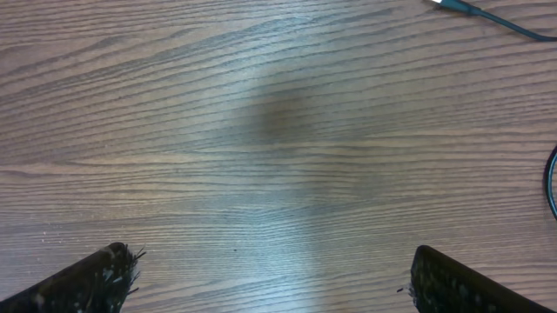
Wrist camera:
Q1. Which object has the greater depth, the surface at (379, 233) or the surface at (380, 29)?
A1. surface at (379, 233)

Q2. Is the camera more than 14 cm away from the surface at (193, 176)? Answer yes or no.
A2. yes

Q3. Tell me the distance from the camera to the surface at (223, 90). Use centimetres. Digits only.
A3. 28.1

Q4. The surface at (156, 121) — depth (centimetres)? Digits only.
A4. 29.0

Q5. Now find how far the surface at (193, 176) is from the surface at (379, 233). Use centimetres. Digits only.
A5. 21.6

